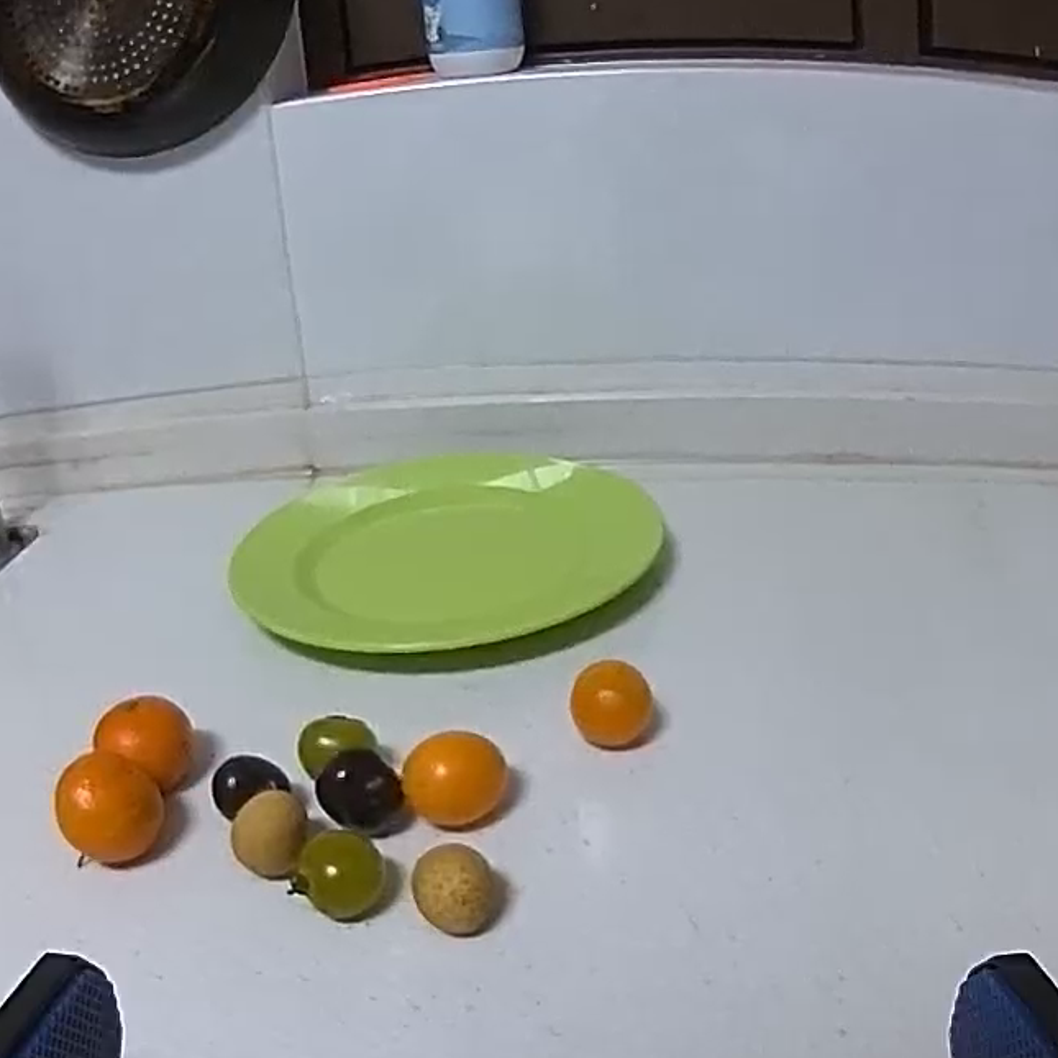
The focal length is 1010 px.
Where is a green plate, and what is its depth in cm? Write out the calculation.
Position in the image: (417, 556)
Endpoints: (230, 582), (661, 524)
Size in the image = √((661 - 230)² + (582 - 524)²) = 435 px
Physical size ≈ 21.8 cm
Distance = focal length · physical size / size in the image = 1010 · 21.8 / 435 = 50.6 cm
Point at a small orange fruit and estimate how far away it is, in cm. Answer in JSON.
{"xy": [107, 801], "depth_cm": 32.5}
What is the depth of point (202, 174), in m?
0.570
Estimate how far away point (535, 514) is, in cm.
55.5
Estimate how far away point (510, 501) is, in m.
0.572
